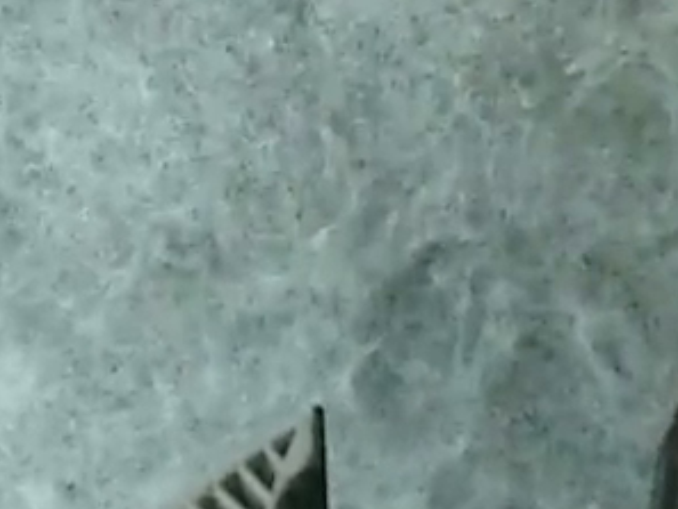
Could you work out the distance between the spot at column 165, row 106 and the spot at column 644, row 138?
Options: 0.009 metres | 0.018 metres | 0.037 metres | 0.073 metres

0.073 metres

Would you say the spot at column 35, row 277 sits under 0.3 metres away from the camera?
Options: No | Yes

Yes

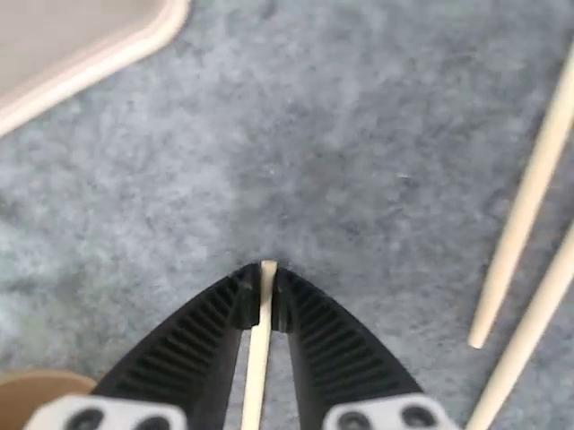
Could you work out the distance between the slim wooden chopstick at column 256, row 358 and the spot at column 99, row 70?
Options: 0.098 metres | 0.144 metres

0.098 metres

Would you say the slim wooden chopstick at column 256, row 358 sits under 0.3 metres away from the camera?
Options: No | Yes

Yes

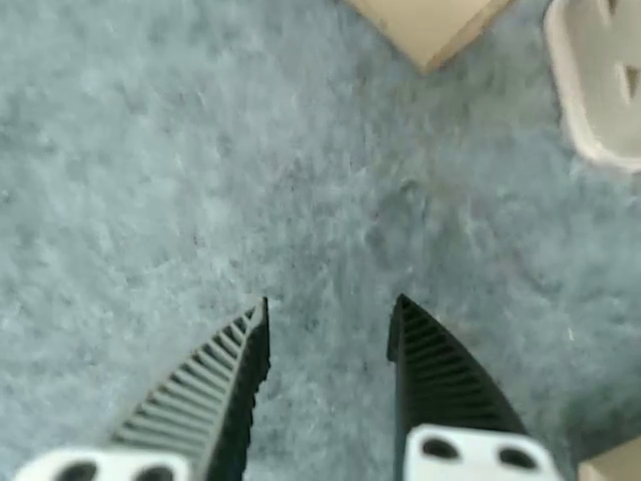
Could you work out the distance between the spot at column 554, row 382 and the spot at column 73, row 406?
Options: 0.161 metres | 0.353 metres

0.161 metres

Would you say the spot at column 175, row 29 sits under 0.4 metres away from the camera?
Options: Yes | No

Yes

